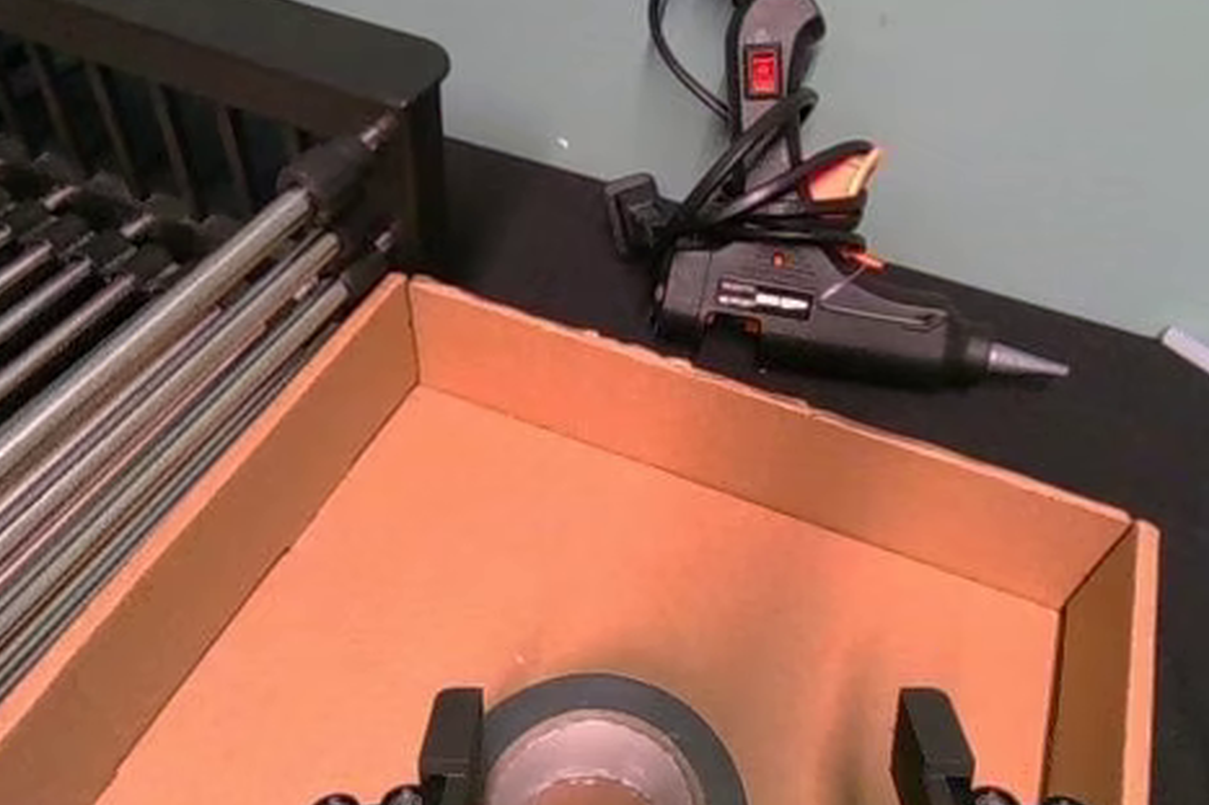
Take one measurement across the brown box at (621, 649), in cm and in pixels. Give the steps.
Real span ≈ 21.8 cm
Edges: (55, 649), (1153, 649)
Span in pixels = 1153 - 55 = 1098 px
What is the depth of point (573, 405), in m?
0.280
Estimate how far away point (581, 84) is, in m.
0.355
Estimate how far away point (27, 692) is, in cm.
18.6
